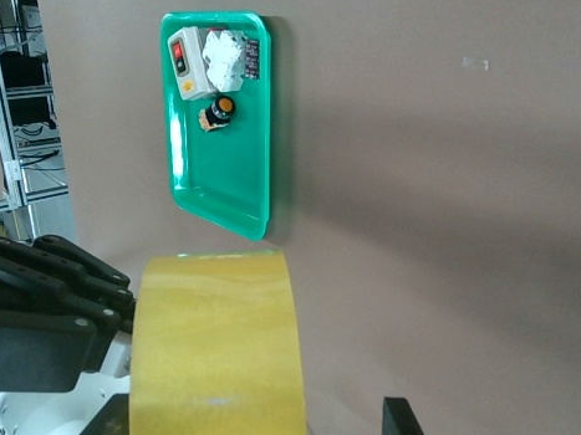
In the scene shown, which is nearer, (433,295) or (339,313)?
(433,295)

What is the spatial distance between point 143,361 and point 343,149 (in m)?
0.53

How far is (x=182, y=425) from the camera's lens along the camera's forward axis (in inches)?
5.18

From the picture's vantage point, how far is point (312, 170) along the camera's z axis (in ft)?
2.25

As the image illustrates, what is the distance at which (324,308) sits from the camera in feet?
2.43

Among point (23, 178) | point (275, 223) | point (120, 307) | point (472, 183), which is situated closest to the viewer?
point (120, 307)

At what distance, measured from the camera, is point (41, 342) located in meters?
0.18

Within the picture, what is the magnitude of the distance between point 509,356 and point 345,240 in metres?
0.25

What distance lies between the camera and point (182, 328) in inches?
5.72

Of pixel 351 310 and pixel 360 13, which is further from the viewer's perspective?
pixel 351 310

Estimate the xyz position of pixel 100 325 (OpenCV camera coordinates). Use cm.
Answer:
(-7.8, 4.4, 19.5)

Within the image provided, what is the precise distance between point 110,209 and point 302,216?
0.70m

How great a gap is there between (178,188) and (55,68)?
619mm

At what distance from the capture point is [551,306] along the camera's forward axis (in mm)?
488

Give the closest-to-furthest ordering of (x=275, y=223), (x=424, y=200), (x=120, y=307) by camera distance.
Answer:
(x=120, y=307) → (x=424, y=200) → (x=275, y=223)

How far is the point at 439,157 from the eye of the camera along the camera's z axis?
0.54m

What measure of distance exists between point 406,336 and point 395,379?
79 mm

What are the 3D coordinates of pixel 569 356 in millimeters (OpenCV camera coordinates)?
(289, 144, 487)

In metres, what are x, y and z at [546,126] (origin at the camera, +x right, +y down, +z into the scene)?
(0.241, -0.086, 0.452)

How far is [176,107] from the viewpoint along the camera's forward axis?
85.8 centimetres

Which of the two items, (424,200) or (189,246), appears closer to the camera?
(424,200)

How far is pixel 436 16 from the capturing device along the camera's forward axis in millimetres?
505

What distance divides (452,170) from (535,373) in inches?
9.52
